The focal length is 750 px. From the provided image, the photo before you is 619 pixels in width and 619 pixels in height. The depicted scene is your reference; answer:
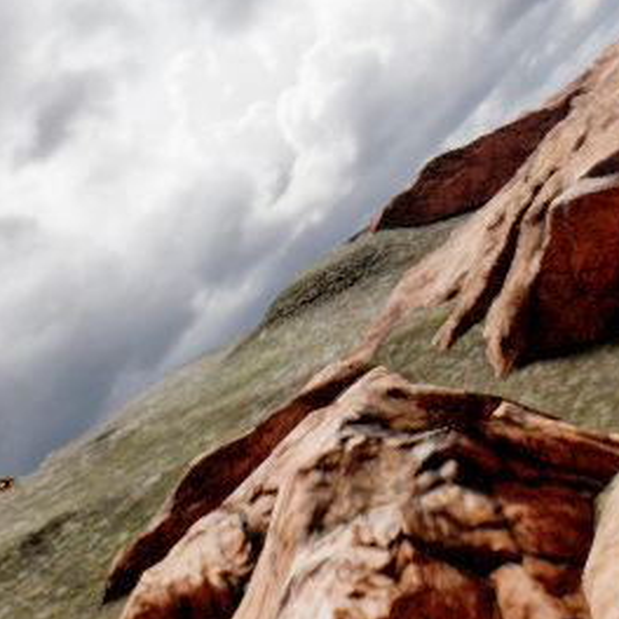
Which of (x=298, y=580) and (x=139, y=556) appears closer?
(x=298, y=580)

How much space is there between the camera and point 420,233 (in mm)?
75316

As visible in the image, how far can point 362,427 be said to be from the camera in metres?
23.9

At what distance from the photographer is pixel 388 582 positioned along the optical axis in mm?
18049

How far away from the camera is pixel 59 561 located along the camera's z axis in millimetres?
47270

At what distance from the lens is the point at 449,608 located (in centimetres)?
1743

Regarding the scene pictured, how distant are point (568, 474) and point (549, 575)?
14.3 feet

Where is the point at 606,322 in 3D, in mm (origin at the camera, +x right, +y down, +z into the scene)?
(12789, 296, 32966)

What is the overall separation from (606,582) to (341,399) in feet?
77.1

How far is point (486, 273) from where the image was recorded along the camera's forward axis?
42935 millimetres

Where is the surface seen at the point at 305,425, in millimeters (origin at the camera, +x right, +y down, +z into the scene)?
(-131, 5055, 37097)

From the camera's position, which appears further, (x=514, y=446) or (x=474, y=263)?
(x=474, y=263)

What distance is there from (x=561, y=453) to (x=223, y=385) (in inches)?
1842

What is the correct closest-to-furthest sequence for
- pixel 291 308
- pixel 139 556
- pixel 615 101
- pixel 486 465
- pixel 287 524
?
pixel 486 465
pixel 287 524
pixel 139 556
pixel 615 101
pixel 291 308

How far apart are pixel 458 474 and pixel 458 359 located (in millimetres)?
20159

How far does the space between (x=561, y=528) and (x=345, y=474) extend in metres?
5.82

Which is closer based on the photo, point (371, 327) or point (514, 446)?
point (514, 446)

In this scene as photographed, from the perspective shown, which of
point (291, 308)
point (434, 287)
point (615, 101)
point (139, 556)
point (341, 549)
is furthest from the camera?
point (291, 308)

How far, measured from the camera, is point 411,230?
7764 centimetres

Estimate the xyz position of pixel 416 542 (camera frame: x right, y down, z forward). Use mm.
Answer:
(2476, 5122, 18727)

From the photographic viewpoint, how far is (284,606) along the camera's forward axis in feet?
67.6

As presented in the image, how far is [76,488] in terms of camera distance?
59763 mm

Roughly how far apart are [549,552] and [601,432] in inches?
291
